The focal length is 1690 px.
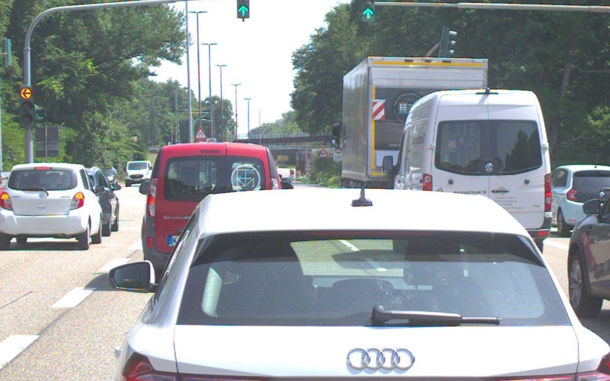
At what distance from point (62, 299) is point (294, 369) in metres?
14.1

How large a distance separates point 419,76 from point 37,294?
17.9 m

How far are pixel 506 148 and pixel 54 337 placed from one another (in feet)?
37.6

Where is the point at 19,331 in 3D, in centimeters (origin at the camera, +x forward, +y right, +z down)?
(1514, -256, 126)

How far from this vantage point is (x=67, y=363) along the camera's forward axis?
1275 centimetres

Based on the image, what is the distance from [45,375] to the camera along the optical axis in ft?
39.4

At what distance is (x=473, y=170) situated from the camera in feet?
80.7

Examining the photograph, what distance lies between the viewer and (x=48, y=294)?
19.6m

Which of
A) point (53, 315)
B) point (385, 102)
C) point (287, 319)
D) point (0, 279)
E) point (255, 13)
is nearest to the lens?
point (287, 319)

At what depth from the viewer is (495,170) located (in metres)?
24.6

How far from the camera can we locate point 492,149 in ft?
90.5

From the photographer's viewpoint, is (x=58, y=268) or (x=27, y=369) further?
(x=58, y=268)

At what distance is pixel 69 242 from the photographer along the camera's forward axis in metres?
31.4

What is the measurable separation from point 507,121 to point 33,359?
13.0 meters

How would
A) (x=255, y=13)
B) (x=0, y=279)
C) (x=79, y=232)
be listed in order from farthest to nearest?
(x=255, y=13) > (x=79, y=232) > (x=0, y=279)

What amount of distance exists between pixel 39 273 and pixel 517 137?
7228 millimetres

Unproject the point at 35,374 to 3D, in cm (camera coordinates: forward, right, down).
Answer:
(1208, -193, 131)

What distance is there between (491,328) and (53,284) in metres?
16.4

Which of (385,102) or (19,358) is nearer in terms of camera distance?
(19,358)

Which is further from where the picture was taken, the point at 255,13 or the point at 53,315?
the point at 255,13

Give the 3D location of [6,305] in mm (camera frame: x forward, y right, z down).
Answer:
(17980, -3184, 1224)

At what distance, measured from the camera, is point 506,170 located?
24.7m

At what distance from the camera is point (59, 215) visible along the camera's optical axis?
29317 millimetres
